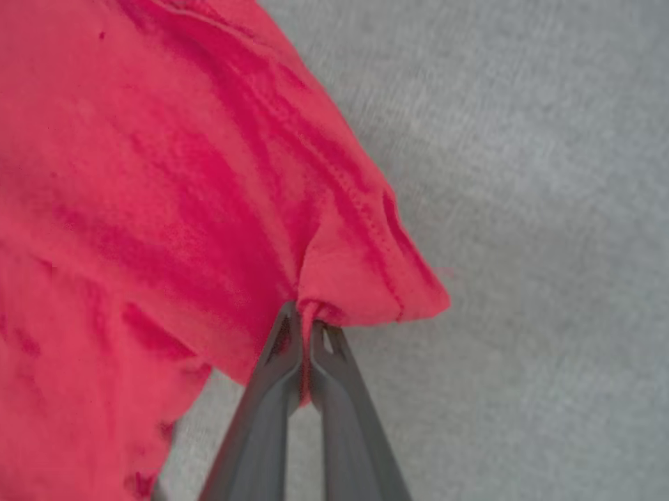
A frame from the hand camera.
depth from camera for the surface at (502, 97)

The depth is 137 mm.

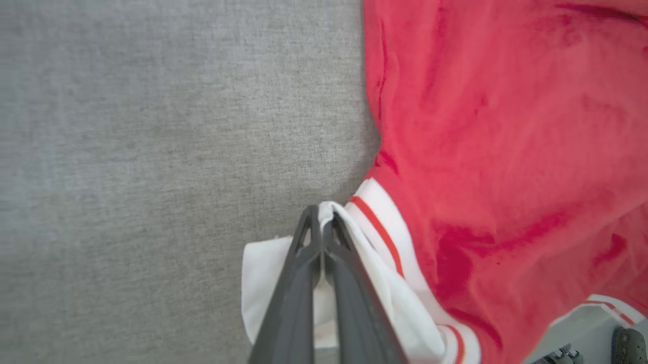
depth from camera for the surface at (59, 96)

The depth is 90 mm.

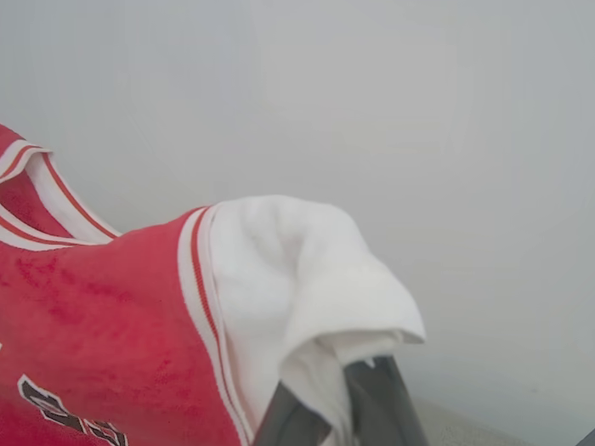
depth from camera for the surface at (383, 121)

The depth is 453 mm.

